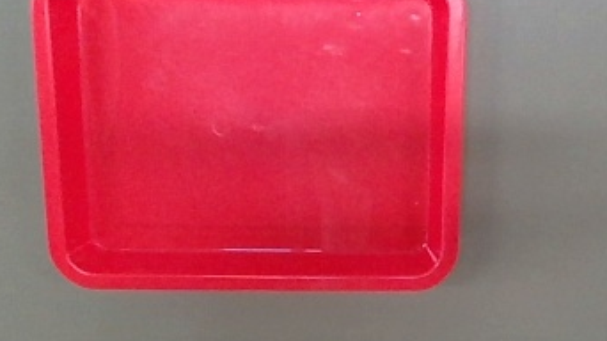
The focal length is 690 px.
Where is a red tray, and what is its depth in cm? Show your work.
Position in the image: (252, 119)
Edge pixels: (41, 122), (461, 129)
Size in the image = √((461 − 41)² + (129 − 122)²) = 420 px
True size ≈ 33.0 cm
Distance from the camera = focal length × true size / size in the image = 690 × 33.0 / 420 = 54.2 cm
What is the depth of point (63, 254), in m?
0.55
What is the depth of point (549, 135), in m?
0.58
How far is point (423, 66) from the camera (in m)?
0.56
